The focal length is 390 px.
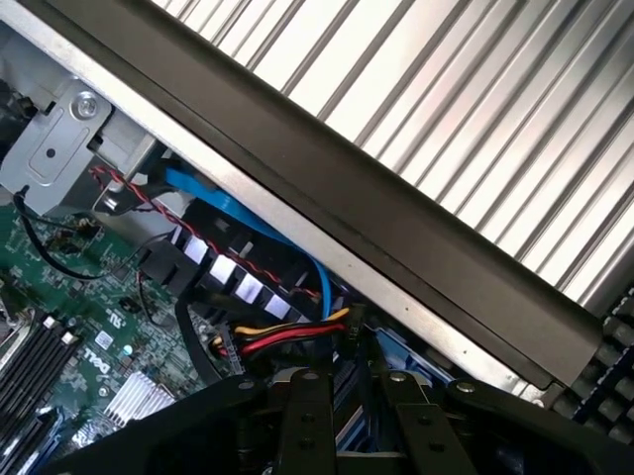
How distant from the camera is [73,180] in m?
0.245

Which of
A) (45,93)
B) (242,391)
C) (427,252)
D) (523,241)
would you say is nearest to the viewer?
(242,391)

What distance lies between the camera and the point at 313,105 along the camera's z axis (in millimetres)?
343

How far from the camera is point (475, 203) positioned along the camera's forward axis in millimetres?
328

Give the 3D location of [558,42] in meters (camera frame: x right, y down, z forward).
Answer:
(0.205, -0.170, 0.328)

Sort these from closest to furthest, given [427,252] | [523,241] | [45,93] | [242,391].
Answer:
[242,391], [427,252], [45,93], [523,241]

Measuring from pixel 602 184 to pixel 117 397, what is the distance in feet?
1.429

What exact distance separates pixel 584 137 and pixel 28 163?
1.373 feet

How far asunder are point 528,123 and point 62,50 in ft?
1.093

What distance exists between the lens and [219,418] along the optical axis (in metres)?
0.085

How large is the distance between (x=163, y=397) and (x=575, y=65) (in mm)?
439

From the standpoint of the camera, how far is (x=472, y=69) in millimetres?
335

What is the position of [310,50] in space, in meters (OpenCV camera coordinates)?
(-0.005, -0.169, 0.344)

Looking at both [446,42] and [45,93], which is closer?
[45,93]

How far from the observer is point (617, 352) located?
0.277 m

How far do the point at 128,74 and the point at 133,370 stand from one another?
0.814 feet

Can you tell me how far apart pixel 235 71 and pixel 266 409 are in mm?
138

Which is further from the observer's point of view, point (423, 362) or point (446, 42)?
point (446, 42)

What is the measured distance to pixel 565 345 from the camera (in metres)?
0.148

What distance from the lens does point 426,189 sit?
33.2 cm

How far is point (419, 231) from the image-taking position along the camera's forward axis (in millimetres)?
154

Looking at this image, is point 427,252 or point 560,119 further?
point 560,119

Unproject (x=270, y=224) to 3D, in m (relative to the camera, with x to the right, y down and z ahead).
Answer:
(-0.019, -0.007, 0.162)
